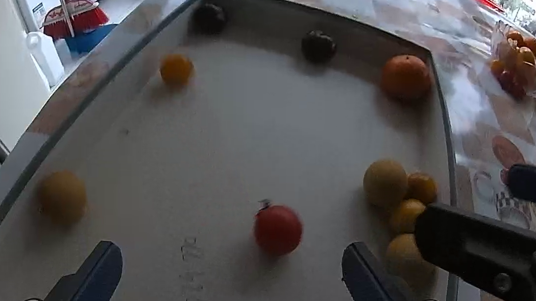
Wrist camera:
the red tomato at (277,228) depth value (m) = 0.128
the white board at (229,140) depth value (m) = 0.180
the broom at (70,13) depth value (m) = 0.975
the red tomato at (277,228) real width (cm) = 2.2
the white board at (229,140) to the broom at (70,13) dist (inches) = 46.0
